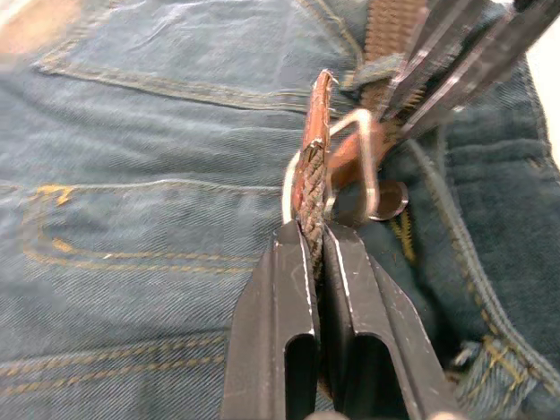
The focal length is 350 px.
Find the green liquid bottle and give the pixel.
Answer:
I can't spot any green liquid bottle.
